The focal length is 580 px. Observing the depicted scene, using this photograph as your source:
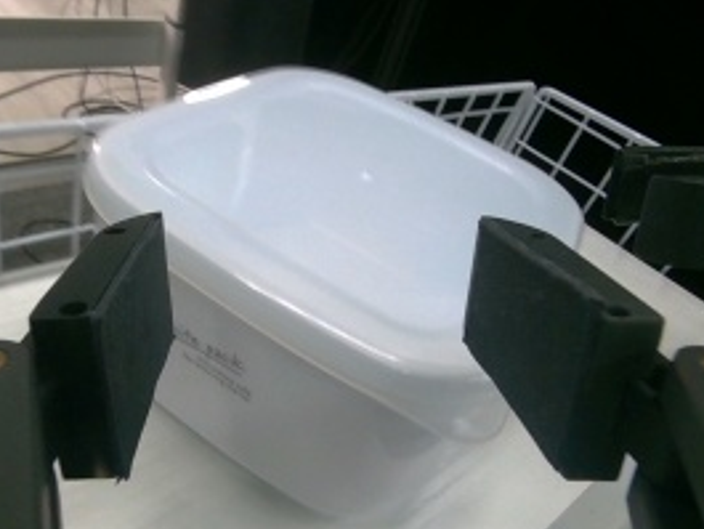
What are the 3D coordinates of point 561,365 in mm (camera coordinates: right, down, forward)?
(31, 15, 92)

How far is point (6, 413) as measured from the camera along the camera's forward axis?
0.199ft

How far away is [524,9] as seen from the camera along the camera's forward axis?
96.4cm

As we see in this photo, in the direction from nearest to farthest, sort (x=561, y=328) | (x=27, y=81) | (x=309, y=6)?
(x=561, y=328) < (x=309, y=6) < (x=27, y=81)

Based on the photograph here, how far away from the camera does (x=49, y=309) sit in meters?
0.076

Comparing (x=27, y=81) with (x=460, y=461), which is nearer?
(x=460, y=461)

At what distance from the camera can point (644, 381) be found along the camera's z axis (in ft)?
0.281

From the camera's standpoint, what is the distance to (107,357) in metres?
0.077

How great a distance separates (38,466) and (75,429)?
0.026 meters

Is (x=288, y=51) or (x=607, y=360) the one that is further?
(x=288, y=51)

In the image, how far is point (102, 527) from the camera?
29.7 cm

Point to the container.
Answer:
(317, 275)

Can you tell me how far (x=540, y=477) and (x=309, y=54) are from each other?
50.17 inches

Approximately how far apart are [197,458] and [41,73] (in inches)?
79.98

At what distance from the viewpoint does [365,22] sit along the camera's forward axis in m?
1.325

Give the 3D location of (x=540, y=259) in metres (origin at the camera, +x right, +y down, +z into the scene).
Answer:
(0.031, -0.001, 0.099)

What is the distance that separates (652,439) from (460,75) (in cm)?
109.4

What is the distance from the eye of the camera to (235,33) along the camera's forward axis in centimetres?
158.1
